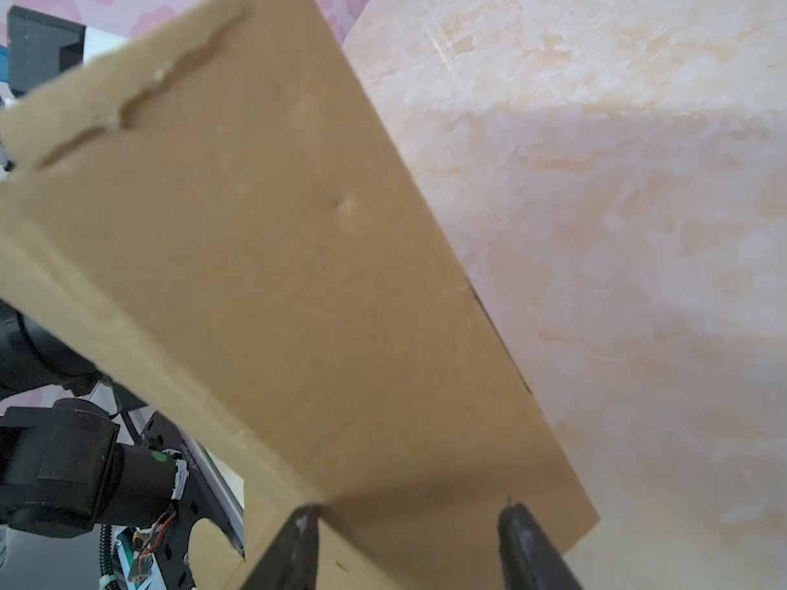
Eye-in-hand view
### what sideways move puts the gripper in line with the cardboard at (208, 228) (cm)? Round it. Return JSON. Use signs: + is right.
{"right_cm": -3}

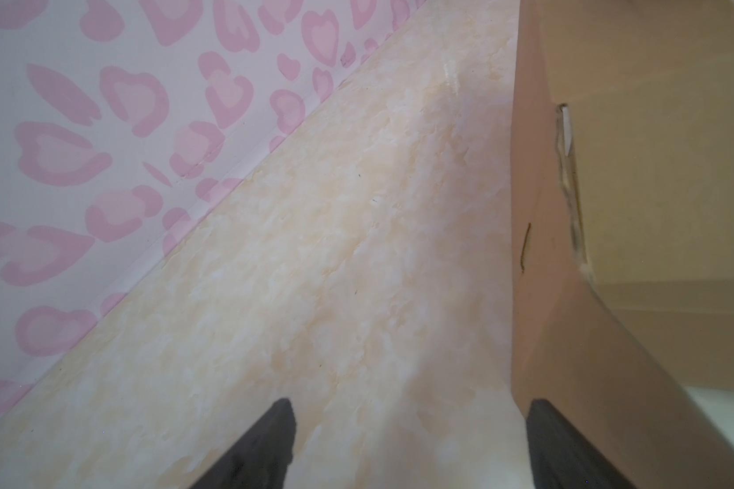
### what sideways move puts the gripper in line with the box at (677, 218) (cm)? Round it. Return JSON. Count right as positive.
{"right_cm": 7}

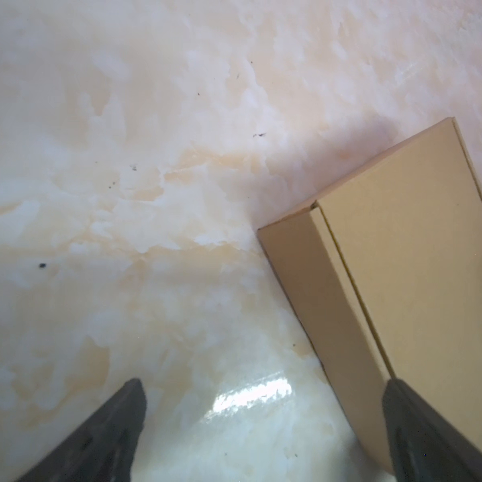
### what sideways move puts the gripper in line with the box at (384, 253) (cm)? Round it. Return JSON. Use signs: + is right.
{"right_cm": 6}

